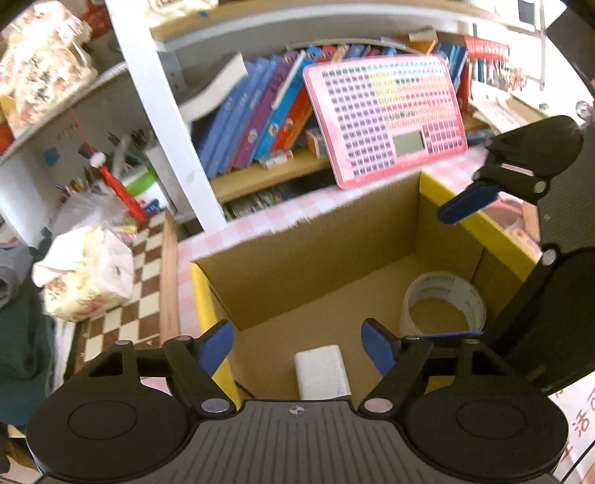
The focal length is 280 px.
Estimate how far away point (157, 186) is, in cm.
44.3
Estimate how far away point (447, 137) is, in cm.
46.2
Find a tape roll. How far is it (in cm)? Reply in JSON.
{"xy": [442, 305], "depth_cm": 27.1}
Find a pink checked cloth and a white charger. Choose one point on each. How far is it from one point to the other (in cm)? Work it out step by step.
Pink checked cloth: pixel (260, 220), depth ≈ 43.9 cm
White charger: pixel (322, 371), depth ≈ 22.7 cm
Offset in the image plane ≈ 17.9 cm
Depth offset = 43.9 - 22.7 = 21.2 cm
Distance = √(offset in the image plane² + depth offset²) = √(17.9² + 21.2²) = 27.7 cm
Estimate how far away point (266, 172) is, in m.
0.465
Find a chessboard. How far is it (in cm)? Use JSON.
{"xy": [141, 290], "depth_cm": 31.0}
